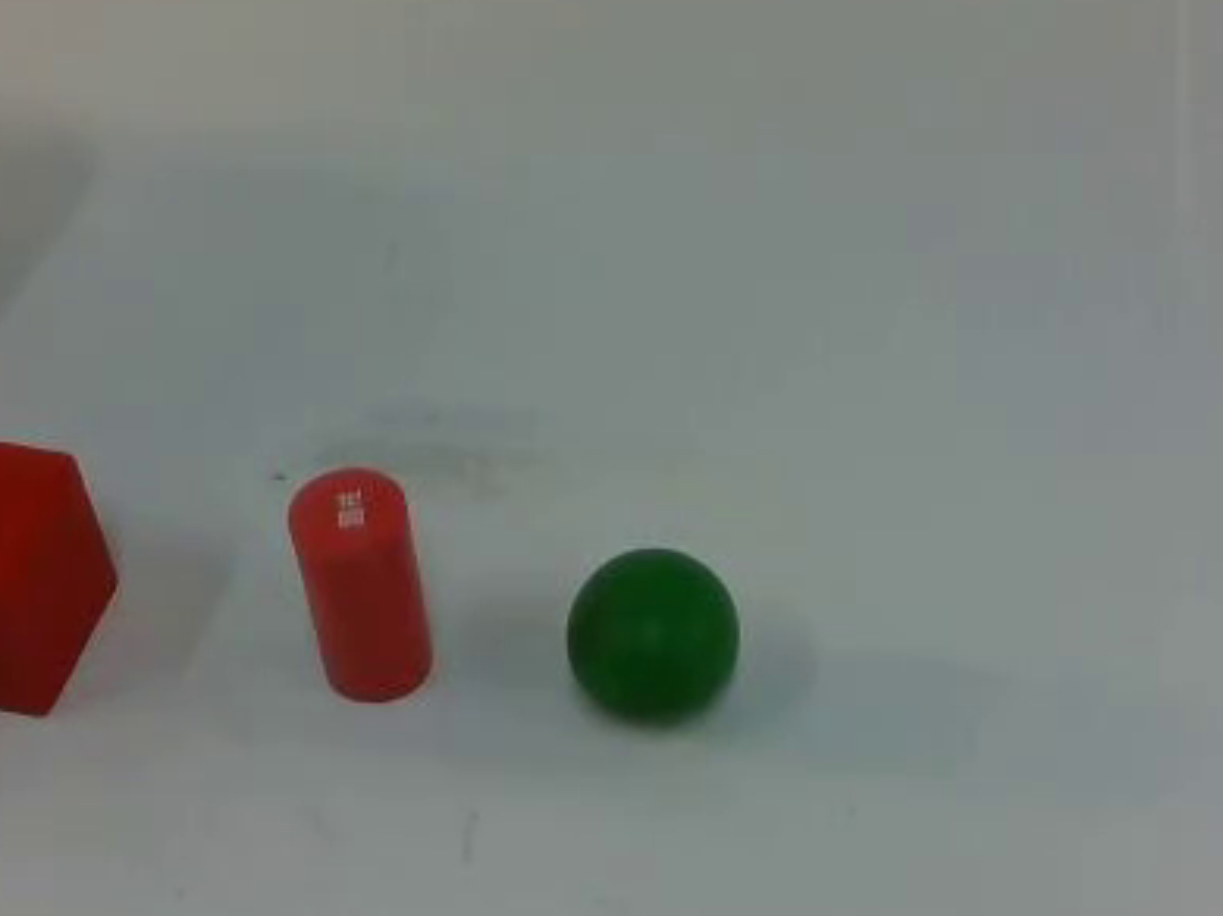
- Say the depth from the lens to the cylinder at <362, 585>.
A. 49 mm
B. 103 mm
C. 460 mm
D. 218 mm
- C. 460 mm
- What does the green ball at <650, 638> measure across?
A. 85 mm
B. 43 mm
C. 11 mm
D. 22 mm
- B. 43 mm
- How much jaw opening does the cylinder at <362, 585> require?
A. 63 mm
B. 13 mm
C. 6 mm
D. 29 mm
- D. 29 mm
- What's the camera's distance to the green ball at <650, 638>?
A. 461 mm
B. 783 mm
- A. 461 mm
